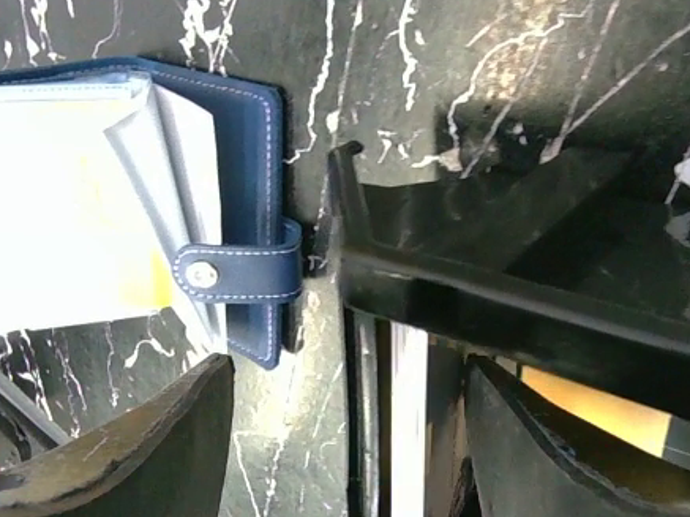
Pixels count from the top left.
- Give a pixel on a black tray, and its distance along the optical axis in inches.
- 558,301, 3.4 in
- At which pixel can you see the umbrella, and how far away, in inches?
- I can't tell, because I don't see any umbrella.
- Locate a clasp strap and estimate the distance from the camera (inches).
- 234,275, 7.8 in
